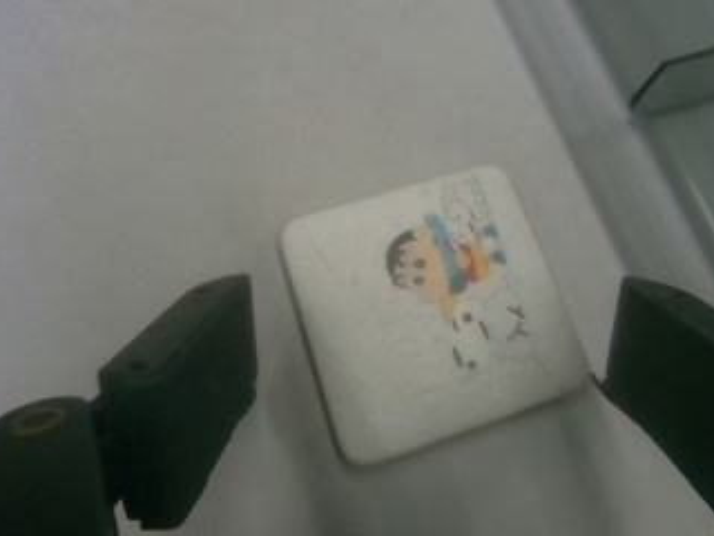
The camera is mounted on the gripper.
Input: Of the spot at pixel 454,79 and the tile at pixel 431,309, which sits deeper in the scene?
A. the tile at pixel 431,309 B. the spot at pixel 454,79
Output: B.
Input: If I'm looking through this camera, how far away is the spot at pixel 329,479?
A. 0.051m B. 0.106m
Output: B.
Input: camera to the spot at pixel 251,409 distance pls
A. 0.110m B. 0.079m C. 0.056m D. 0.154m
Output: A.
